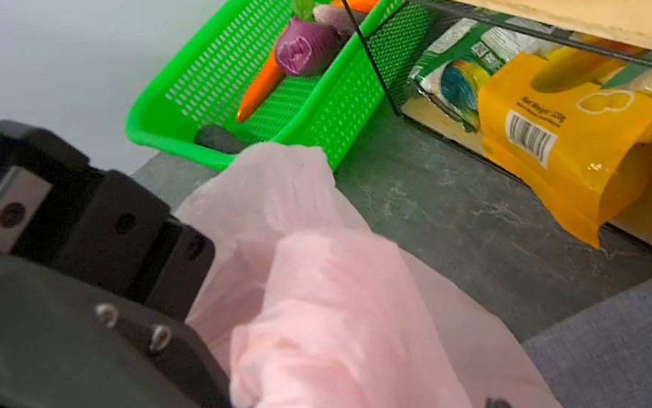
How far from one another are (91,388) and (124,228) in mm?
60

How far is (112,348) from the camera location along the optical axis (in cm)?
10.8

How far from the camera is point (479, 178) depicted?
405 mm

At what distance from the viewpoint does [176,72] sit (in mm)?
595

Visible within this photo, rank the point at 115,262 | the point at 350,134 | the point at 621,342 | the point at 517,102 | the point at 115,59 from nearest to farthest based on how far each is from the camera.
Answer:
the point at 115,262 → the point at 621,342 → the point at 517,102 → the point at 350,134 → the point at 115,59

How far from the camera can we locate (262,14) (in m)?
0.649

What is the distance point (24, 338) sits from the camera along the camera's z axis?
0.110 metres

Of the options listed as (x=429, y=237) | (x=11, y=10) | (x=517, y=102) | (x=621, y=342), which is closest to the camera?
(x=621, y=342)

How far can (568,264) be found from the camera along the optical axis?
32.7 centimetres

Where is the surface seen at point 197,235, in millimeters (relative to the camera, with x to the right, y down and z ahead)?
(-38, 8, 167)

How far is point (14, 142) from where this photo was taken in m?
0.135

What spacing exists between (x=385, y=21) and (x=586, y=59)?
191 millimetres

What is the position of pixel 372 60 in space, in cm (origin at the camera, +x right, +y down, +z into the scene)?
(4.6, -12.6, 44.6)

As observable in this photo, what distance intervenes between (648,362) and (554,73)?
7.10 inches

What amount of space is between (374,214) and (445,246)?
3.17 inches

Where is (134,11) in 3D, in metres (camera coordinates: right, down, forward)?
(-0.231, -0.229, 0.646)

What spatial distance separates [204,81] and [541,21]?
0.463 m

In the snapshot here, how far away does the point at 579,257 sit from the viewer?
32.4cm

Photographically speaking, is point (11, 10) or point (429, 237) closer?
point (429, 237)

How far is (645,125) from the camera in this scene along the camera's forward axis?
24.4cm

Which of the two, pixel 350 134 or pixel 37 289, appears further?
pixel 350 134

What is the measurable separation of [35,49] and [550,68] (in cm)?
58.1

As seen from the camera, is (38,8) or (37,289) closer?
(37,289)
